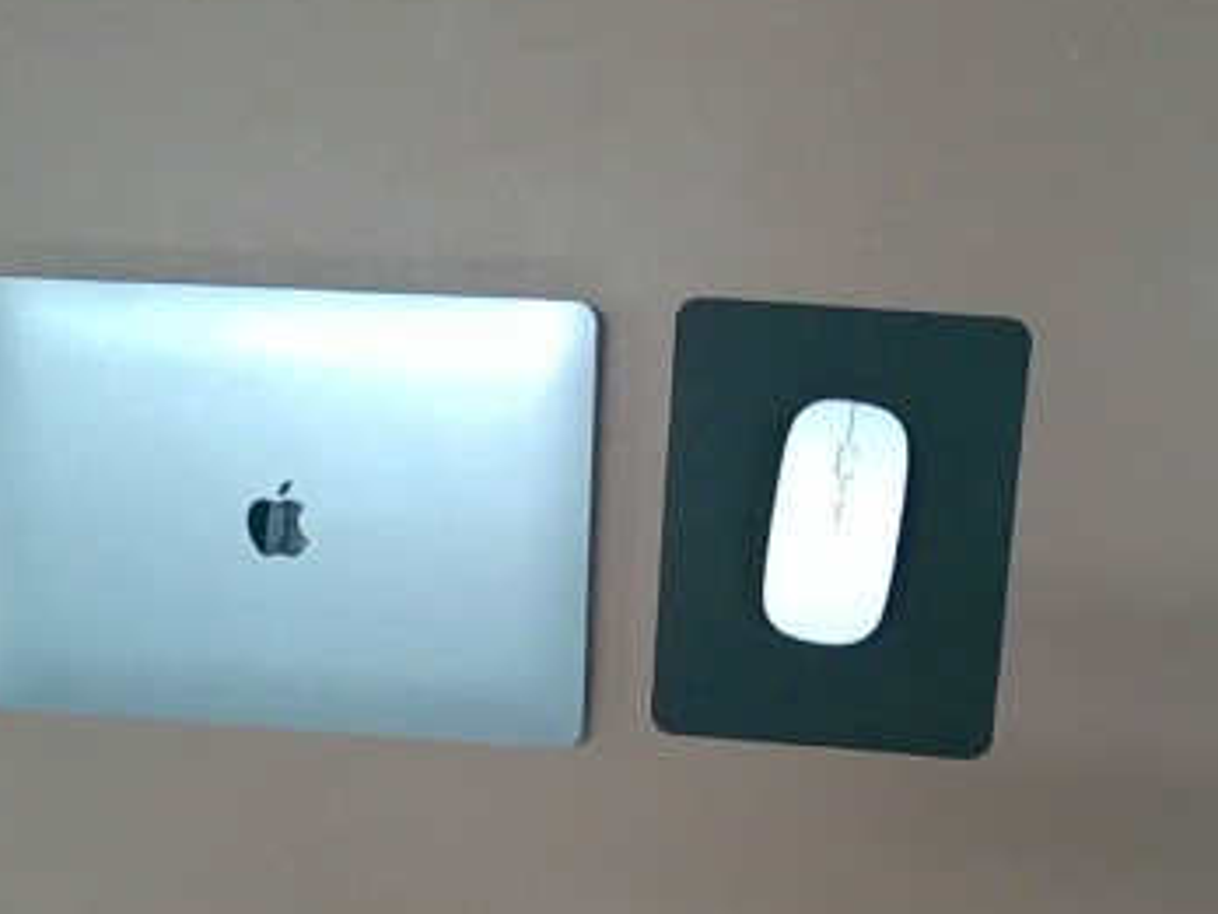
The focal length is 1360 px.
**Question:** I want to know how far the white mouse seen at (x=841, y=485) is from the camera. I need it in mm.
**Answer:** 621

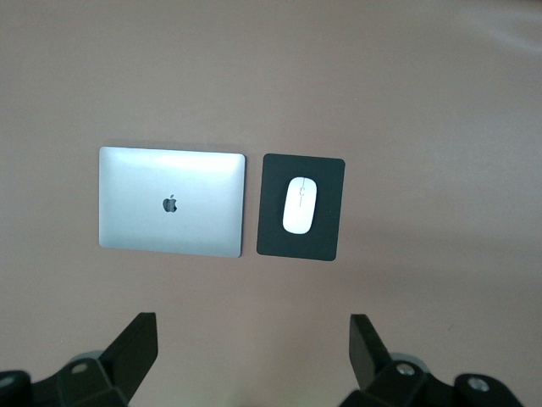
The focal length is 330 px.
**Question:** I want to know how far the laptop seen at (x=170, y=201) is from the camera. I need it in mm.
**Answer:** 677

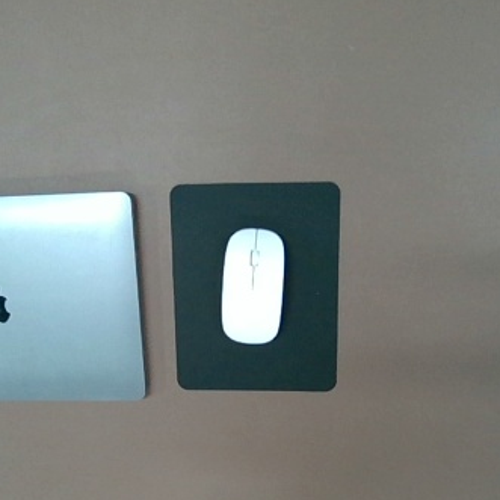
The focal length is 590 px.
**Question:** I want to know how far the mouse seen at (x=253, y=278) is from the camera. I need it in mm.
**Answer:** 563

